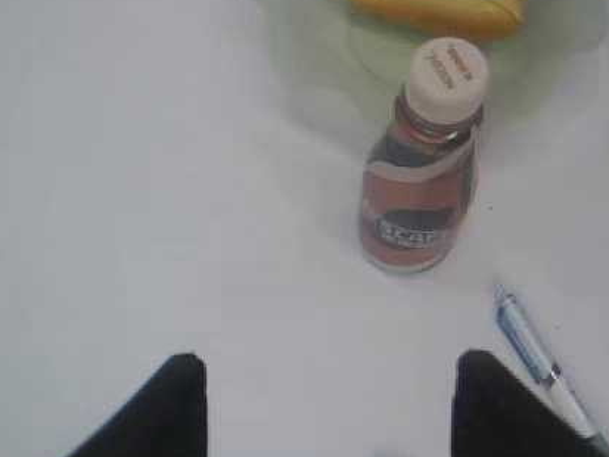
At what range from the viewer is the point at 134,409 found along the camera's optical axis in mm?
98

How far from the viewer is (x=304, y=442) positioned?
381 millimetres

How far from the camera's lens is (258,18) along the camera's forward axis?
0.488 meters

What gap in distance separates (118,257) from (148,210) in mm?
33

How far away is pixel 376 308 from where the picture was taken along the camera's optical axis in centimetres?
40.8

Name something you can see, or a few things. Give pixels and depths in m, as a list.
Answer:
- coffee (422,165): 0.311 m

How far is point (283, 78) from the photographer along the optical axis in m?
0.468

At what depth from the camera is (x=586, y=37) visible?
42.8 cm

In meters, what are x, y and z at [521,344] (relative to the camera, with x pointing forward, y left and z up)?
(0.393, -0.117, -0.063)

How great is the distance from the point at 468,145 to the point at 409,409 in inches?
6.08

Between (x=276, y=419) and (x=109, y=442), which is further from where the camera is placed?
(x=276, y=419)

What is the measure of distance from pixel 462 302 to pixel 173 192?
182 mm

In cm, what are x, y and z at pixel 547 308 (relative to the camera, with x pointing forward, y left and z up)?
(40.7, -13.6, -4.5)

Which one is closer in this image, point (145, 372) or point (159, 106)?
point (145, 372)

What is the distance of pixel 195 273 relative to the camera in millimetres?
418

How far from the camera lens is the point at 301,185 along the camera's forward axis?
1.441ft

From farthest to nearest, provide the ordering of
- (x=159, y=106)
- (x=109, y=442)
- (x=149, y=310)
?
(x=159, y=106) > (x=149, y=310) > (x=109, y=442)

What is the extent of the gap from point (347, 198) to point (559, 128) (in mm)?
141
